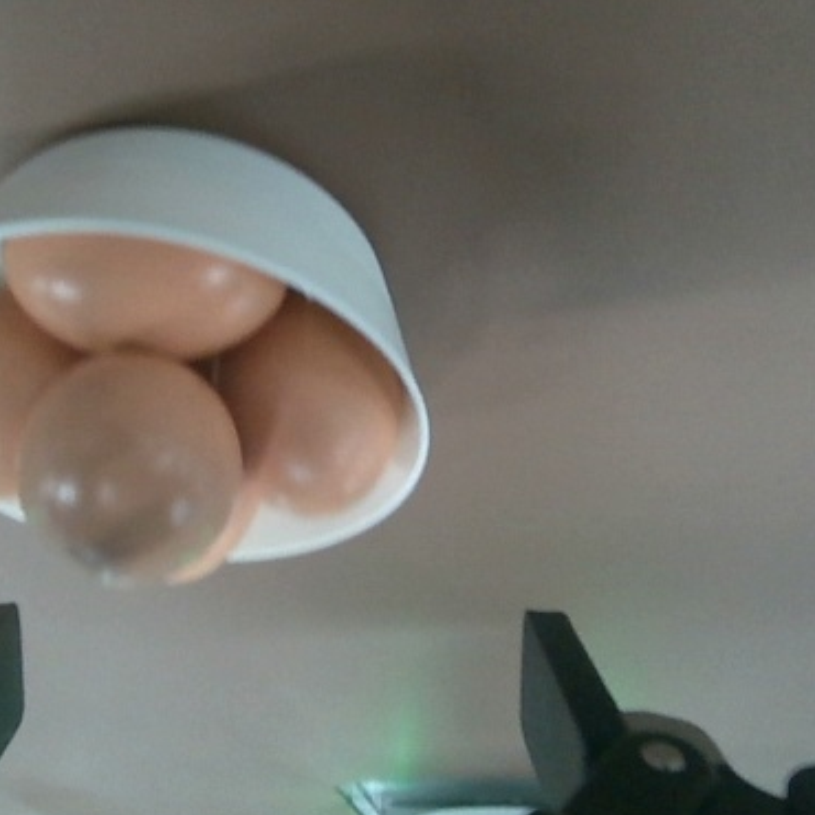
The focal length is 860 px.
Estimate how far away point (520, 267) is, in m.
0.203
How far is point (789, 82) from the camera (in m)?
0.164
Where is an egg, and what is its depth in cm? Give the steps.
Pixel: (102, 291)
Edge pixels: (10, 284), (276, 307)
Apparent size = √((276 - 10)² + (307 - 284)²) = 267 px
Real size ≈ 5.0 cm
Distance = focal length × real size / apparent size = 860 × 5.0 / 267 = 16.1 cm
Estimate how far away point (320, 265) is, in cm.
15.6
